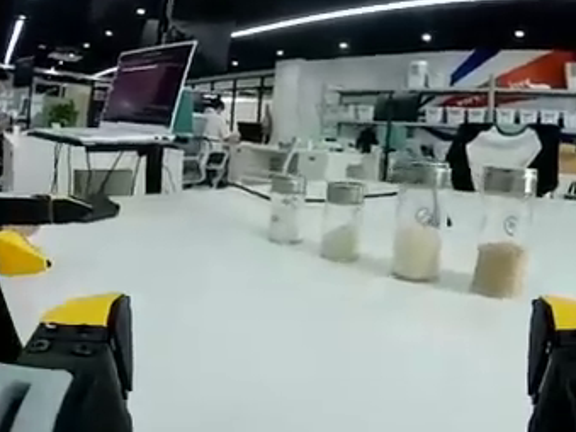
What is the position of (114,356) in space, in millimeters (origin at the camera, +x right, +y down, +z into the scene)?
(-51, 43, 92)

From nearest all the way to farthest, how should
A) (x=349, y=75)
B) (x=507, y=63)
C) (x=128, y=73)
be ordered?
1. (x=128, y=73)
2. (x=507, y=63)
3. (x=349, y=75)

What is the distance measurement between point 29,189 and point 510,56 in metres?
5.760

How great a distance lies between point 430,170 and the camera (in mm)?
321

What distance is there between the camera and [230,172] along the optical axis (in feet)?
13.887

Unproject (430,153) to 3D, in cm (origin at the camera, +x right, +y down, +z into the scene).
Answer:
(210.3, -87.4, 495.2)

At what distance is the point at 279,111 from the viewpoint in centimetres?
566.0

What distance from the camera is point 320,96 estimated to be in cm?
572.4

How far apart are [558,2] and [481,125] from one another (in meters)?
3.917

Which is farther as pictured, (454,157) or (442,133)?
(442,133)

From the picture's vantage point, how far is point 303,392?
7.31 inches

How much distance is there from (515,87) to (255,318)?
5.192 metres

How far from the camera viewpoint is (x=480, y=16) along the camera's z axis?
3.953 meters

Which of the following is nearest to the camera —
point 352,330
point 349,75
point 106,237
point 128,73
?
point 352,330

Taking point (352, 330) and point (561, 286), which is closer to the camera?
point (352, 330)

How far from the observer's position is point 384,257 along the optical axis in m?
0.432

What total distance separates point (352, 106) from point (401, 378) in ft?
18.905

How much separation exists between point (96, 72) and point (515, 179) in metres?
6.843

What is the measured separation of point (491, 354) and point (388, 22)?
18.314 ft

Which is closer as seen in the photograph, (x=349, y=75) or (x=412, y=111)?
(x=412, y=111)

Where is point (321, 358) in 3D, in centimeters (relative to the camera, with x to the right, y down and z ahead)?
(1.9, 9.3, 22.1)

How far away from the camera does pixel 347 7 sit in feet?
12.990

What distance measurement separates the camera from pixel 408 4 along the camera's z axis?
3360 mm
